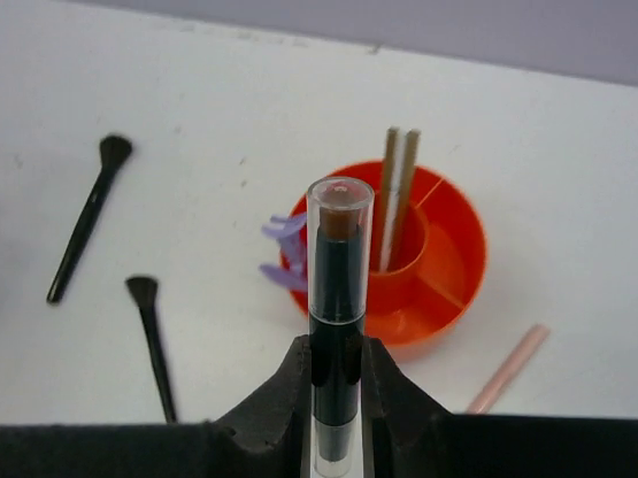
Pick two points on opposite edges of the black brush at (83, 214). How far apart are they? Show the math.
Actual size ≈ 16.1 cm
Opposite edges: (54, 277), (120, 137)
Size in pixels = √((120 − 54)² + (277 − 137)²) = 155 px
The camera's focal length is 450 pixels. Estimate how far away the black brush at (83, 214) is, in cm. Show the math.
Distance from the camera = focal length × actual size ÷ size in pixels = 450 × 16.1 ÷ 155 = 46.7 cm
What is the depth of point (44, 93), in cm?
52.6
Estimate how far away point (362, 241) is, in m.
0.113
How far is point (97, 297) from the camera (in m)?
0.432
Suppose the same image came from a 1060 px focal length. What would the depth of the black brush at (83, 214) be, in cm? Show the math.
Distance from the camera = focal length × actual size ÷ size in pixels = 1060 × 16.1 ÷ 155 = 110.1 cm
